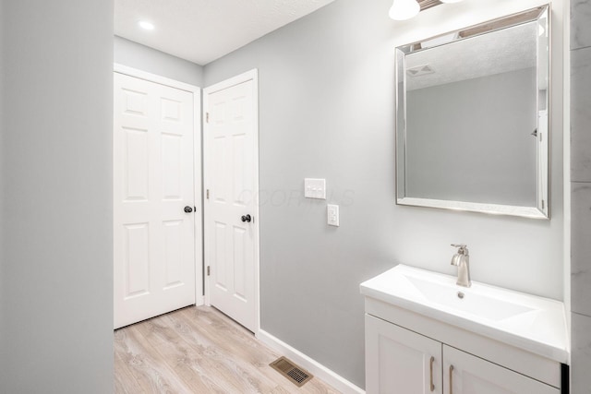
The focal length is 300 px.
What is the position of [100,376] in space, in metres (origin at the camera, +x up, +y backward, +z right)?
(-0.47, -0.77, -0.51)

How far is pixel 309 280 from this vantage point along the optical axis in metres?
2.02

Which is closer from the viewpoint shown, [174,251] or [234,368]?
[234,368]

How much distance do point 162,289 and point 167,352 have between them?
2.16 feet

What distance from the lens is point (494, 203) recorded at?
1297 millimetres

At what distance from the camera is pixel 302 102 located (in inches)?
78.9

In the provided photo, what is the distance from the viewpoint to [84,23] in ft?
2.38

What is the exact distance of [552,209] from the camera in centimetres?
116

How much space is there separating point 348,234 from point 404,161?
0.54 metres

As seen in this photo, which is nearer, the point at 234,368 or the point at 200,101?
the point at 234,368

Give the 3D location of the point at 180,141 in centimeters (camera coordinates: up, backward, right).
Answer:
(51, -275, -107)

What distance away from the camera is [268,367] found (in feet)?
6.65

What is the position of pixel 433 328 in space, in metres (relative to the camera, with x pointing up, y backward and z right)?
(-0.50, -1.13, 0.53)

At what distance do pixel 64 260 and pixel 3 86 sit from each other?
393 millimetres

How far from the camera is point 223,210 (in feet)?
8.87

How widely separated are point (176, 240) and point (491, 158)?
2525mm

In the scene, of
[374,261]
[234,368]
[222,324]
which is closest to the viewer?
[374,261]

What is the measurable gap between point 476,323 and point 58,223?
4.15 feet

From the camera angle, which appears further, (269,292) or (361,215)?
(269,292)

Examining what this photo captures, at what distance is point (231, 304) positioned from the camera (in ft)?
8.80

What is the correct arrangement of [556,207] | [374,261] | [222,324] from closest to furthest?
[556,207] < [374,261] < [222,324]

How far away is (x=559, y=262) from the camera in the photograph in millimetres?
1162

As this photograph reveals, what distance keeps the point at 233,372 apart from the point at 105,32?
200cm
